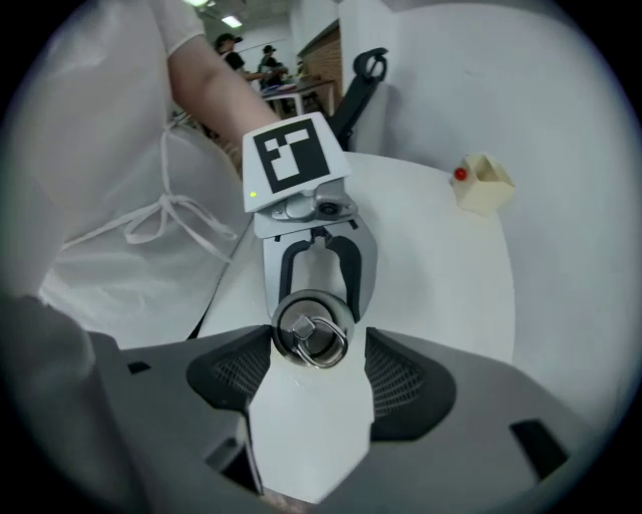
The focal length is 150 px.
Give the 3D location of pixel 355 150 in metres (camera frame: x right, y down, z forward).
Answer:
(0.270, -0.826, 1.048)

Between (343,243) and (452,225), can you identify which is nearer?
(343,243)

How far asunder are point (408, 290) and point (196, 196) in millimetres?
366

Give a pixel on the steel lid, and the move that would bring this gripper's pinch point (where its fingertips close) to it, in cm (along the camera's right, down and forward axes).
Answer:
[313, 328], offset (0.2, -0.4, -1.3)

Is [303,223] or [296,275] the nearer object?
[303,223]

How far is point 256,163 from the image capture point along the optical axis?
10.9 cm

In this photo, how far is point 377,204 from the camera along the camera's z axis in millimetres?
312

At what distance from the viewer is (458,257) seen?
237mm

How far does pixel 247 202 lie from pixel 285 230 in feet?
0.149

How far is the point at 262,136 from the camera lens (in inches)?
4.08

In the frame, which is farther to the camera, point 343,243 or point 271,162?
point 343,243

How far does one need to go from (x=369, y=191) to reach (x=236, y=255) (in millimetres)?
331

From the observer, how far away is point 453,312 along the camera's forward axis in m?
0.199

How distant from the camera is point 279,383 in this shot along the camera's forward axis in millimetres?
193

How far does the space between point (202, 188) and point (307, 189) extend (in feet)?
0.624

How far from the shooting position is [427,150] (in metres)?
0.587

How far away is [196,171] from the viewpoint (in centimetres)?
16.7

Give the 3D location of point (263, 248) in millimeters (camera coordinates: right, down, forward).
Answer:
(-60, -6, 151)
